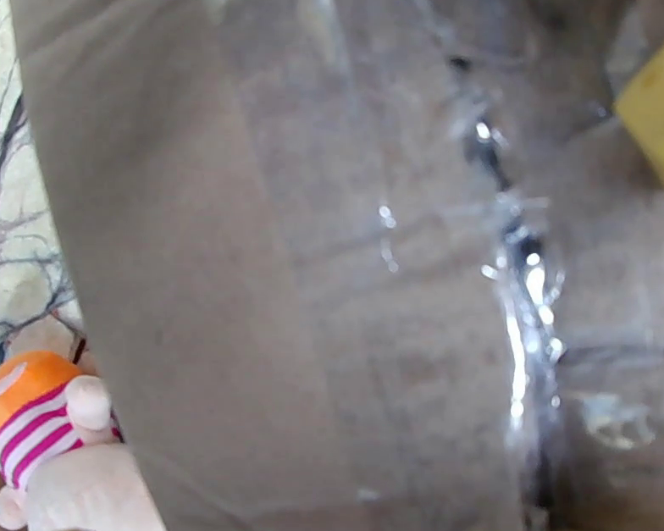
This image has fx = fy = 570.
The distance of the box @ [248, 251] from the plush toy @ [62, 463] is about 23 cm.
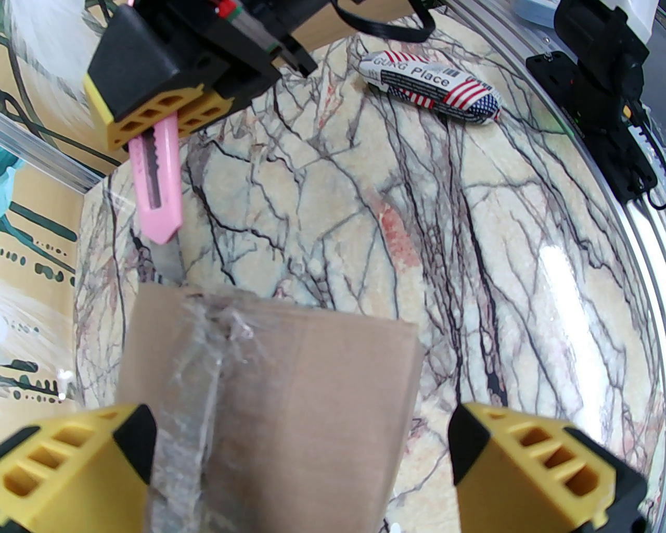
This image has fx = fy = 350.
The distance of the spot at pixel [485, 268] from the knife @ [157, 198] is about 24 cm.
